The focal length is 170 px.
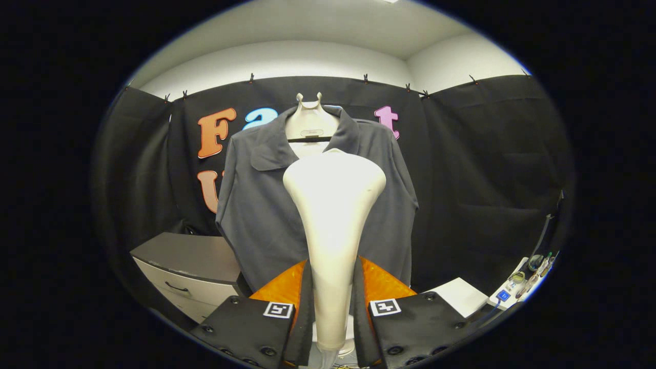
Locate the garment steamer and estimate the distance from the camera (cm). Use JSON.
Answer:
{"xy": [333, 225], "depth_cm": 13.2}

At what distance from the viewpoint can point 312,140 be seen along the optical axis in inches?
12.65

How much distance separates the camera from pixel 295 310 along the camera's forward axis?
0.065 meters

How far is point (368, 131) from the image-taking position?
1.071 feet

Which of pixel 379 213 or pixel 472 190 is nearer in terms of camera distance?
pixel 379 213

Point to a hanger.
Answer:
[309, 121]

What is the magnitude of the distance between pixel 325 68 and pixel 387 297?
4.758 ft

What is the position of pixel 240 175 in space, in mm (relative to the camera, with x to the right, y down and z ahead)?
(-186, -36, 301)

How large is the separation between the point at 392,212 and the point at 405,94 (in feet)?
4.400

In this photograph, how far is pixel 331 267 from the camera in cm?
12.0

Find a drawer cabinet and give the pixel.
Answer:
(189, 267)

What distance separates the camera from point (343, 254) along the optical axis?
0.125 meters

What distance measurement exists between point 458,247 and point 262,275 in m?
1.345

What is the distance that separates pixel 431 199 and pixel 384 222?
1.196 m

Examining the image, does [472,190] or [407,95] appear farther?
[407,95]

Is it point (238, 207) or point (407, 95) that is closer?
point (238, 207)

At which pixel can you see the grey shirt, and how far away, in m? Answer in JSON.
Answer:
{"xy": [256, 215], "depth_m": 0.306}

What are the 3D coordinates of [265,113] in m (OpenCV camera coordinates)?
(-0.437, -0.583, 0.918)

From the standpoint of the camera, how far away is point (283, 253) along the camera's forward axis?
319 mm

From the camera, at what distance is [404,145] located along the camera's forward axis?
1.147m

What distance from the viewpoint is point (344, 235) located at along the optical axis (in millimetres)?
130
